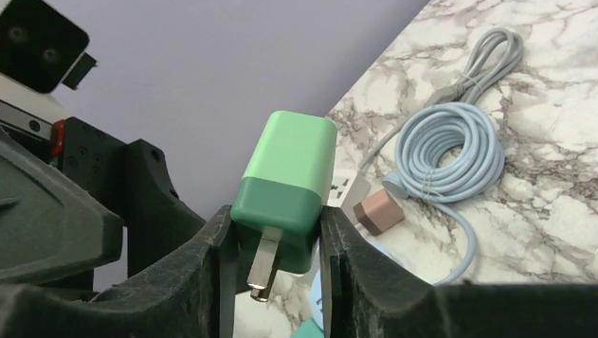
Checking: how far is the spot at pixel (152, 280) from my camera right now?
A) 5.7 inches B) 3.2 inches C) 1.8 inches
B
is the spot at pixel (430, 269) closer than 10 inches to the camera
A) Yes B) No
B
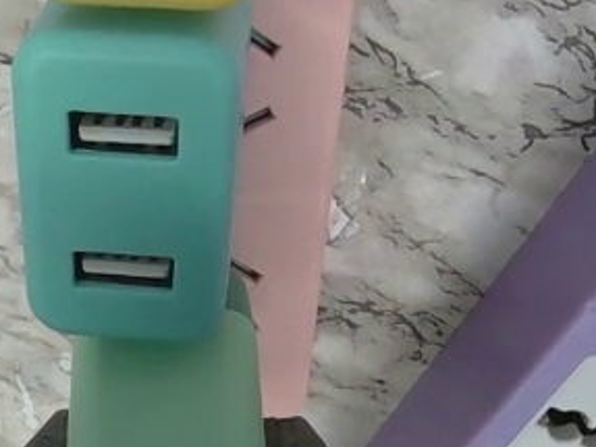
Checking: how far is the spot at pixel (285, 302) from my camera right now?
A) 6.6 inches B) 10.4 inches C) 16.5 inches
A
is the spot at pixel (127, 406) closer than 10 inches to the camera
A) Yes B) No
A
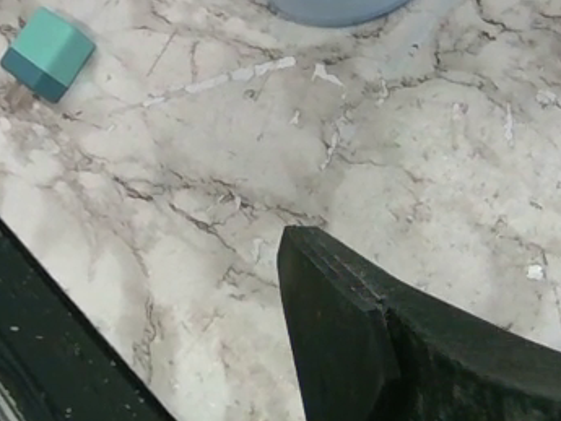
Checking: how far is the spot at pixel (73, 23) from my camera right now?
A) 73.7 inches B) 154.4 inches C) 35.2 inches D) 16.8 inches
D
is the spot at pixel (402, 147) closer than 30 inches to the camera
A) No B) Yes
B
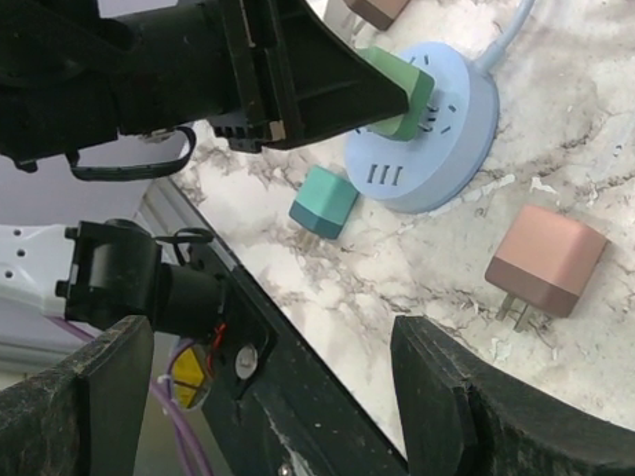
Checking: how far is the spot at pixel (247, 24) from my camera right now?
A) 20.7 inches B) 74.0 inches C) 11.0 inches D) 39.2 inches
C
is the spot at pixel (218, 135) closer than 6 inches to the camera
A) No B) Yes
A
